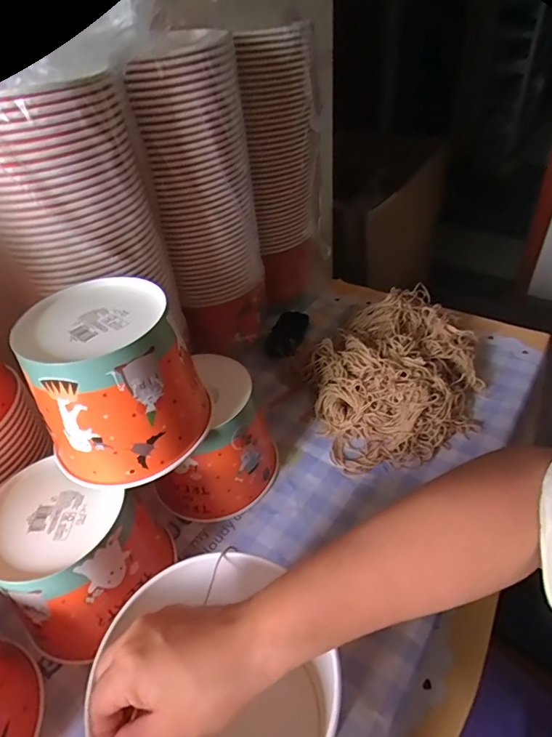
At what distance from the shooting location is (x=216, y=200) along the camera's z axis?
553 mm

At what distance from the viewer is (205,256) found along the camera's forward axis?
1.951ft

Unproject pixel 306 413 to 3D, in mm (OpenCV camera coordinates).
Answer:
(44, 65, 658)

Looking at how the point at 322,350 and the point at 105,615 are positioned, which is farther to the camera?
the point at 322,350

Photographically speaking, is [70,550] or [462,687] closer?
[70,550]

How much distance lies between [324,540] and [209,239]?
393 millimetres

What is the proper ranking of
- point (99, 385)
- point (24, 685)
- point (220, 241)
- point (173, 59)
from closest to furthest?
point (99, 385) → point (24, 685) → point (173, 59) → point (220, 241)

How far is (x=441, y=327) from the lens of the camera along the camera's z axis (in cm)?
69.8

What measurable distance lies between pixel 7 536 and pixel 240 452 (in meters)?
0.23

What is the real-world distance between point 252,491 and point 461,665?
28.1cm

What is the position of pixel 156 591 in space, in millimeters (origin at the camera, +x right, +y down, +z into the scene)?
(-91, 171, 345)

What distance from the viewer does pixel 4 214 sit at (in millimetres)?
403

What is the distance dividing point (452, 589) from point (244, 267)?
1.557 ft

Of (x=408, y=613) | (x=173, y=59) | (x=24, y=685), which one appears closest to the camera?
(x=408, y=613)

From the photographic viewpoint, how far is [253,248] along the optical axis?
0.64 metres

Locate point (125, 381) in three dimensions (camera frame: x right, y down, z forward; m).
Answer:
(-0.121, 0.010, 0.364)

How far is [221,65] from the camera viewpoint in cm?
47.8

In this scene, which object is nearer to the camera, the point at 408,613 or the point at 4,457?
the point at 408,613

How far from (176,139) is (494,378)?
0.55 meters

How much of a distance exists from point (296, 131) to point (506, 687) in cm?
74.1

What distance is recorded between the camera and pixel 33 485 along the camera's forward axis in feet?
1.44

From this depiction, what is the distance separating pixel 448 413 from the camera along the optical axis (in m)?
0.60

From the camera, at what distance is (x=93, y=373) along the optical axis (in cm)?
35.3
